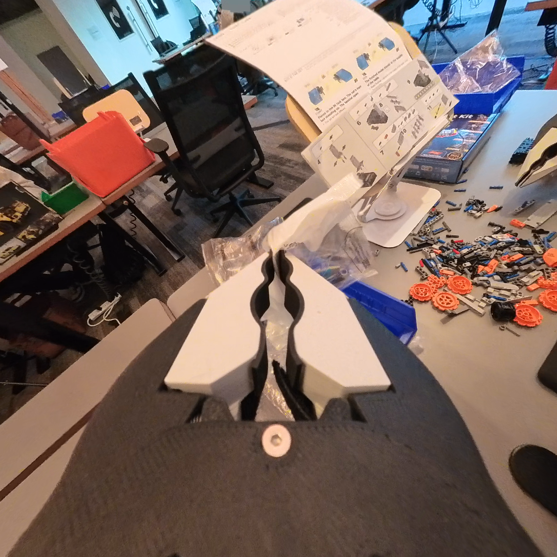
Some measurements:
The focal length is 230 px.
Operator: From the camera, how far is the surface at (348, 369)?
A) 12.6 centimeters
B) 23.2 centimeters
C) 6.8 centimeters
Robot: C
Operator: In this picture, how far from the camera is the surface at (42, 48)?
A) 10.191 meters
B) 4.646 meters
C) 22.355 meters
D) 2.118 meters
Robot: B
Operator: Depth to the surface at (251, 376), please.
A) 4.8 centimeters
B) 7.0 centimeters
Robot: B
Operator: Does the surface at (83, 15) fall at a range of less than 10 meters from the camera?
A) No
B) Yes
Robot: B
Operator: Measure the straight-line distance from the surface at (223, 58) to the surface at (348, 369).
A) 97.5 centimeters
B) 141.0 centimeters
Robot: B
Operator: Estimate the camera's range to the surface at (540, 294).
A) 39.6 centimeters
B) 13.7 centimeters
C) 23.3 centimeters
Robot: A
